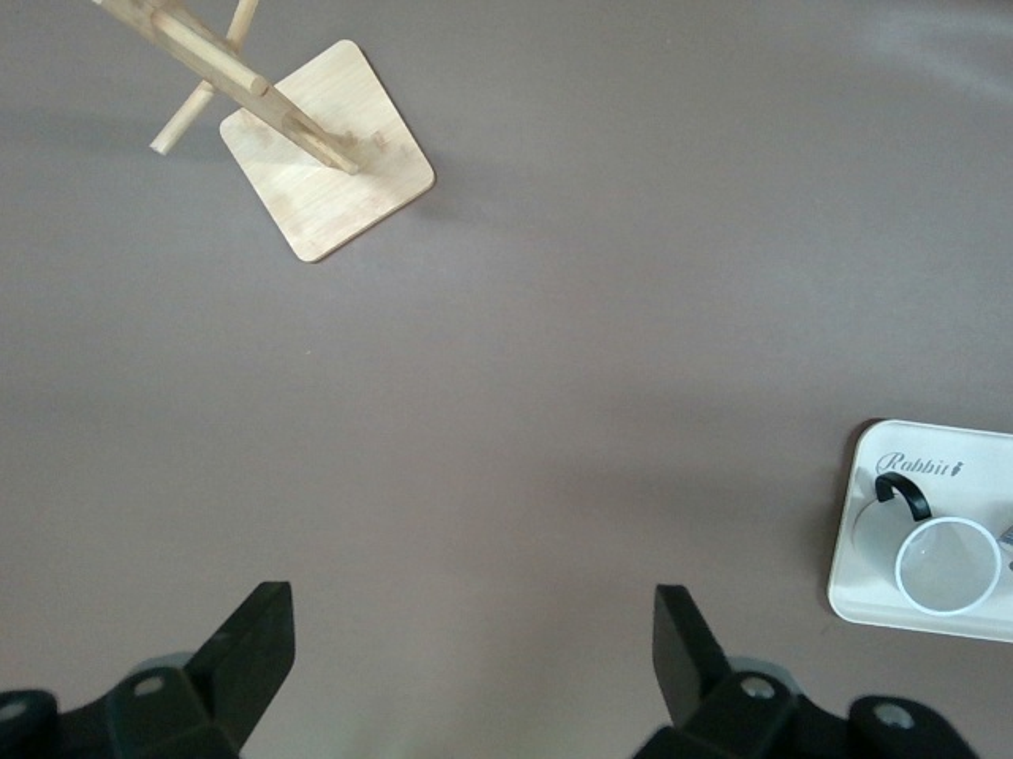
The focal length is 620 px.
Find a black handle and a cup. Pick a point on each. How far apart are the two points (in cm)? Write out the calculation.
Black handle: at (891, 481), depth ≈ 58.8 cm
Cup: at (940, 560), depth ≈ 60.4 cm
Gap in the image plane ≈ 10.0 cm
Depth gap = 60.4 - 58.8 = 1.6 cm
Distance = √(gap in the image plane² + depth gap²) = √(10.0² + 1.6²) = 10.1 cm
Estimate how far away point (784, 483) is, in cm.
63.7
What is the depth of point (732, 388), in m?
0.63
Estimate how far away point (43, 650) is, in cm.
67.8
